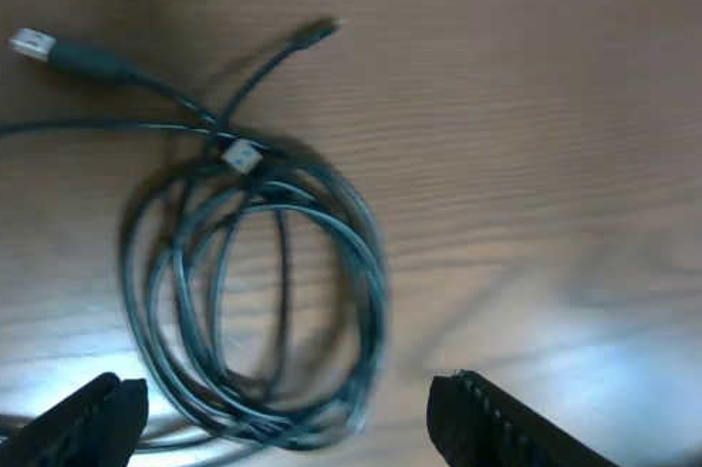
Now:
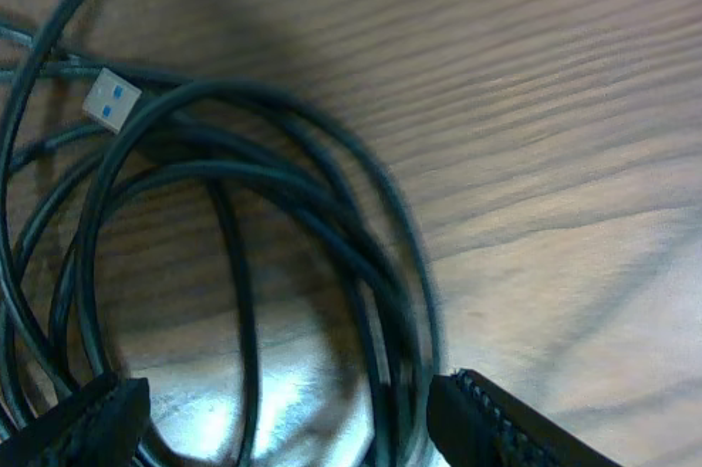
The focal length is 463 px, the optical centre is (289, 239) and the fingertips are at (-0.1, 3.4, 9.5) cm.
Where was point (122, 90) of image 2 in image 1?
[251, 153]
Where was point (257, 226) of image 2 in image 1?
[299, 240]
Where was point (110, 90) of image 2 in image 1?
[242, 150]
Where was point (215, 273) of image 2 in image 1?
[271, 264]
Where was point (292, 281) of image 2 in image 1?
[313, 275]
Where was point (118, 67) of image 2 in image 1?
[245, 136]
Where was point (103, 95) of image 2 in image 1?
[237, 152]
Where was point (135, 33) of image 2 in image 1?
[249, 115]
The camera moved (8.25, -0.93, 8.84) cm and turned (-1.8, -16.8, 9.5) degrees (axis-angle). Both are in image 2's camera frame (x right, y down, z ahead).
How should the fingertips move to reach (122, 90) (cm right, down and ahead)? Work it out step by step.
In image 1: (251, 153)
Lens distortion: small
With the camera's turn undone = (251, 153) rotated by (1.8, 16.8, -9.5) degrees = (372, 133)
Parallax in x = 372 - 122 = 250 px
Pixels from centre = 372 - 289 = 83 px
Depth = (focal length * move right - pixels from centre * move ahead) / parallax = (463 * 8.25 - 83 * 8.84) / 250 = (3819.75 - 733.72) / 250 = 3086.03 / 250 = 12.3 cm
Right of the camera = (x - centre x) * depth / focal length = (122 - 289) * 12.3 / 463 = -4.4 cm
Down from the camera = (y - centre y) * depth / focal length = (90 - 239) * 12.3 / 463 = -4.0 cm
Offset = (right, down, depth) - fingertips = (-4.4, -4.0, 12.3) - (-0.1, 3.4, 9.5) = (-4.3, -7.4, 2.8) cm
Between the fingers? no
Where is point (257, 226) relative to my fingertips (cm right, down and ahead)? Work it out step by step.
In image 1: (299, 240)
Lens distortion: small
With the camera's turn undone = (299, 240) rotated by (1.8, 16.8, -9.5) degrees = (438, 212)
Parallax in x = 438 - 257 = 181 px
Pixels from centre = 438 - 289 = 149 px
Depth = (focal length * move right - pixels from centre * move ahead) / parallax = (463 * 8.25 - 149 * 8.84) / 181 = (3819.75 - 1317.16) / 181 = 2502.59 / 181 = 13.8 cm
Right of the camera = (x - centre x) * depth / focal length = (257 - 289) * 13.8 / 463 = -1.0 cm
Down from the camera = (y - centre y) * depth / focal length = (226 - 239) * 13.8 / 463 = -0.4 cm
Offset = (right, down, depth) - fingertips = (-1.0, -0.4, 13.8) - (-0.1, 3.4, 9.5) = (-0.9, -3.8, 4.3) cm
Between the fingers? no
